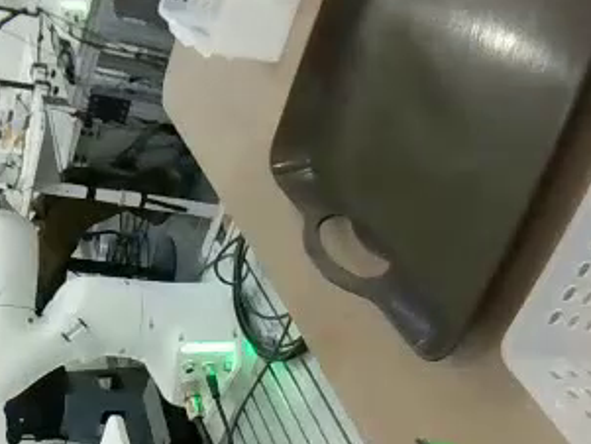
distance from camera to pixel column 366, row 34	54 cm
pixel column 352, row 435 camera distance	72 cm
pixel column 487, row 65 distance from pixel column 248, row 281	60 cm
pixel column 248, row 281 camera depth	97 cm
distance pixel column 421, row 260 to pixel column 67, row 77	230 cm
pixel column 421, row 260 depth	45 cm
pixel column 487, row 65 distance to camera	42 cm
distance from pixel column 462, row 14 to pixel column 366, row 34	11 cm
